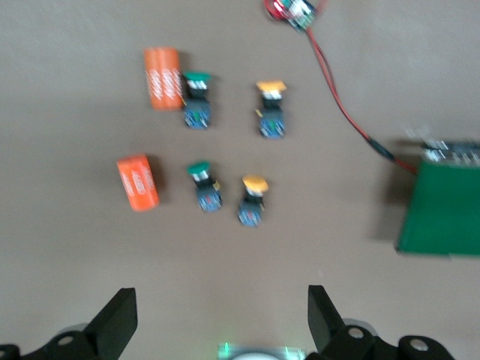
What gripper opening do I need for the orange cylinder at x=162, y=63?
1.8 inches
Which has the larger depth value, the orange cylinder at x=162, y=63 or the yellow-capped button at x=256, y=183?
The yellow-capped button
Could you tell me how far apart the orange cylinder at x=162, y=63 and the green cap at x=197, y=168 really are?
6.4 inches
